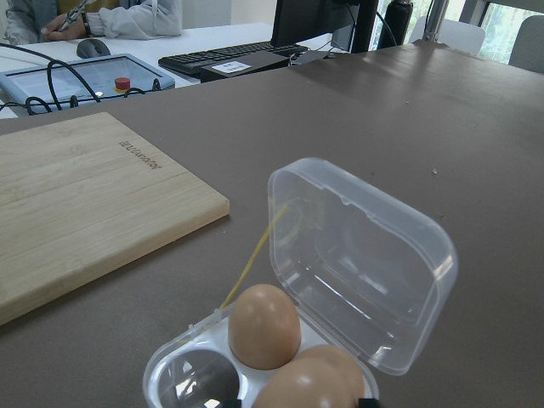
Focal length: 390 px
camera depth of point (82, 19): 1163 millimetres
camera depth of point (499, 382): 265 millimetres
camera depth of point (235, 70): 848 millimetres
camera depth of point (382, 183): 461 millimetres
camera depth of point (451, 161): 525 millimetres
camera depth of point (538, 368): 278 millimetres
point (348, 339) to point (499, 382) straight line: 108 millimetres
